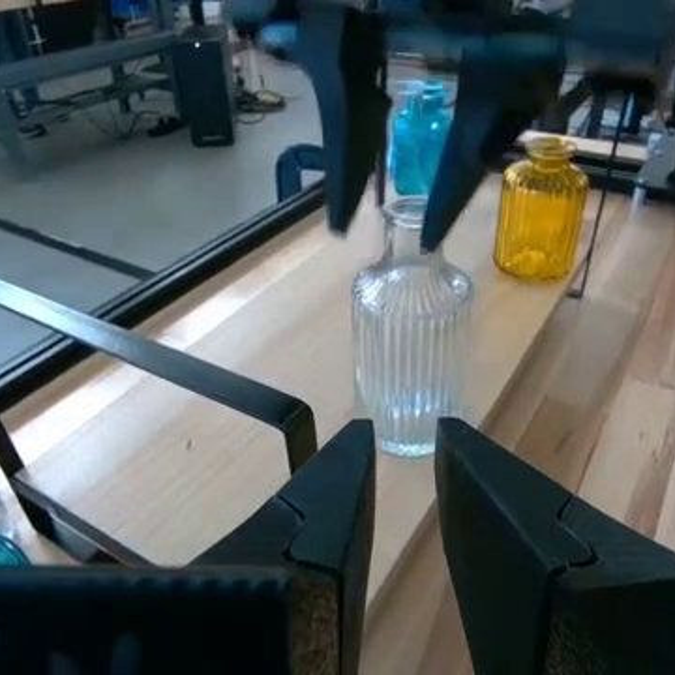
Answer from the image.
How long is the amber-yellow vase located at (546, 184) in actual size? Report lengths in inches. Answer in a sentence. The estimate for the length of the amber-yellow vase located at (546, 184) is 4.1 inches.
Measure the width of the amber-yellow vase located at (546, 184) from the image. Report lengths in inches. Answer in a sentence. Width-wise, the amber-yellow vase located at (546, 184) comes in at 2.3 inches.
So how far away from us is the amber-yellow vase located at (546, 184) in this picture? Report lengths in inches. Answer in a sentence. The amber-yellow vase located at (546, 184) sits 17.1 inches from the camera.
